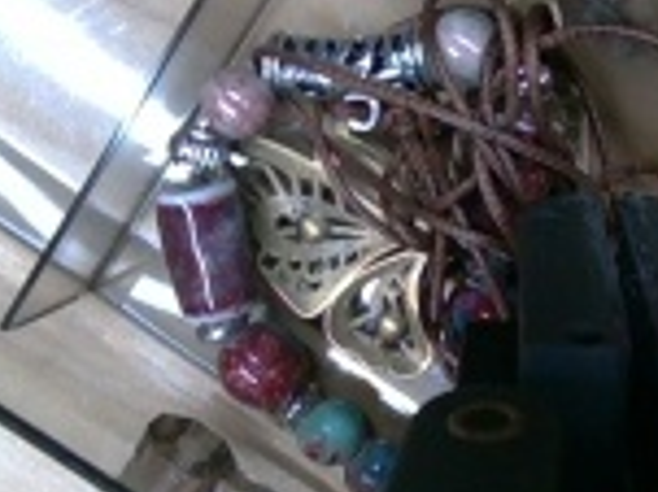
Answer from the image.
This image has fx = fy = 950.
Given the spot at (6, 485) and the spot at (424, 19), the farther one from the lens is the spot at (6, 485).
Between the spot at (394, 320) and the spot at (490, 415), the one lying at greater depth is the spot at (394, 320).
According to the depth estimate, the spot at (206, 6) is 11.7 centimeters from the camera.
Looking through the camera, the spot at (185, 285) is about 11.6 centimeters away.
